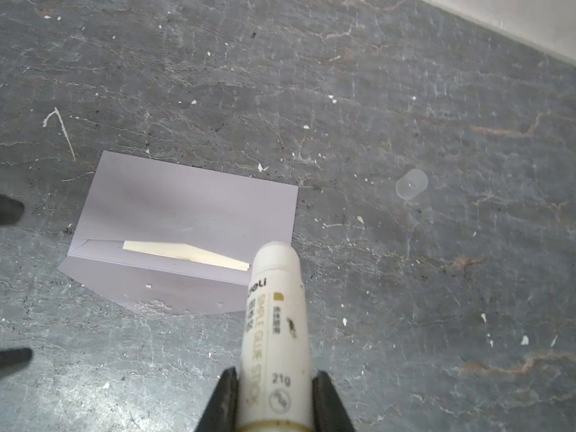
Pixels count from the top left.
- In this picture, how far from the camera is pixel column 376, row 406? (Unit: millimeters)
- Around 267 millimeters.
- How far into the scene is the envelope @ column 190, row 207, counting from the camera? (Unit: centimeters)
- Close to 29.9 centimeters.
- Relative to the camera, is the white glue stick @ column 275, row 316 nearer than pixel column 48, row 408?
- yes
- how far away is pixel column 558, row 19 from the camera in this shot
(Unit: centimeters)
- I'd say 41.8 centimeters.
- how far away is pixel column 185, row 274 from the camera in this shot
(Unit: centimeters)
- Maybe 27.9 centimeters.
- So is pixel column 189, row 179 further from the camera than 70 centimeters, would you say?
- no
